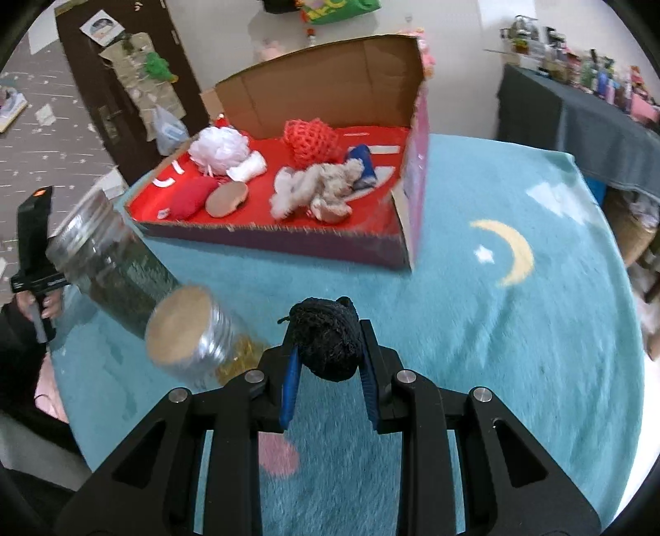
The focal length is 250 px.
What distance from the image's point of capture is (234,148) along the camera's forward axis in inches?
12.13

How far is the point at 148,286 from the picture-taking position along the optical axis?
0.431ft

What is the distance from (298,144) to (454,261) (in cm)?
18.5

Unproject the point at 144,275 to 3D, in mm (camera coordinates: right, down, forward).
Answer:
(-114, 7, 129)

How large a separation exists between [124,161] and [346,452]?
5.266ft

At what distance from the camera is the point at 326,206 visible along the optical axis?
0.191 meters

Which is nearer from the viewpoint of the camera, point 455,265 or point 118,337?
point 455,265

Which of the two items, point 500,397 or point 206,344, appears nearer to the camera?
point 206,344

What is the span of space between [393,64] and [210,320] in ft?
1.130

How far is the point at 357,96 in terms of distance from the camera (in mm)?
303

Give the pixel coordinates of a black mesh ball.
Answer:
(326, 342)

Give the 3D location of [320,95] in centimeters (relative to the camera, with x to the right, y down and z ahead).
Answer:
(-1.1, -25.0, 31.9)

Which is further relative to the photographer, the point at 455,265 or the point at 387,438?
the point at 455,265

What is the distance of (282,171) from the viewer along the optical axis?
11.61 inches

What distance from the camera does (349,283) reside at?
173mm

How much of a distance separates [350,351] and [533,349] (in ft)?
0.378

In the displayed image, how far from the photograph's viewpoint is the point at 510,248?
0.156 meters

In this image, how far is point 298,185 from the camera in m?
0.228

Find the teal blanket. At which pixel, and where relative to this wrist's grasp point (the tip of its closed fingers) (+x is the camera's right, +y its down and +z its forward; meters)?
(516, 351), offset (0.107, 0.014, -0.019)
